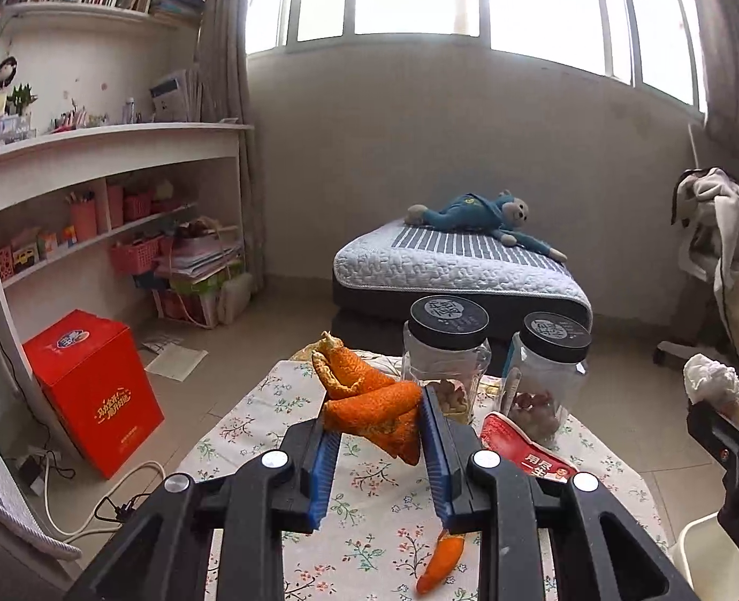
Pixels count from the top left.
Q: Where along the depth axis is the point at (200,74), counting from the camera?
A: About 38.1 in.
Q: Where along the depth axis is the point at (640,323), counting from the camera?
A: About 43.1 in.
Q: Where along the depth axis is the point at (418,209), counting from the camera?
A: About 36.6 in.
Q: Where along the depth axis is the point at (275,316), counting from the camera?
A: About 49.8 in.
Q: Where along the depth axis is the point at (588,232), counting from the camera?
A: About 41.4 in.
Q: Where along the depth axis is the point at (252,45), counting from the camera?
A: About 42.3 in.
